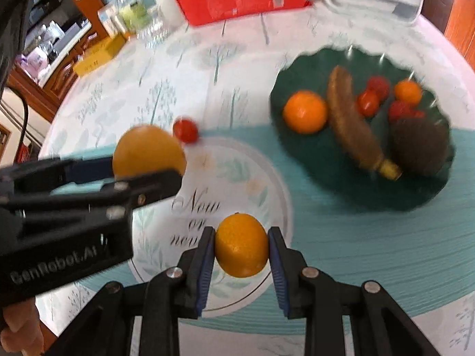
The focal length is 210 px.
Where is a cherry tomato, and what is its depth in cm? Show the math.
Location: (185, 131)
Opposite edges: (185, 117), (185, 143)
Span in pixels = 143 − 117 = 26 px
Actual span ≈ 3.1 cm
Depth = focal length × actual span / span in pixels = 210 × 3.1 / 26 = 25.0 cm
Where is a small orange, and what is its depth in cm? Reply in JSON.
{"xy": [306, 111], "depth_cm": 19.5}
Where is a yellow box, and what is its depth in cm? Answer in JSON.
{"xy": [105, 49], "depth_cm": 41.8}
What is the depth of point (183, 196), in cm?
23.1
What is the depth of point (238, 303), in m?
0.18
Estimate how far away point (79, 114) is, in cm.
37.7
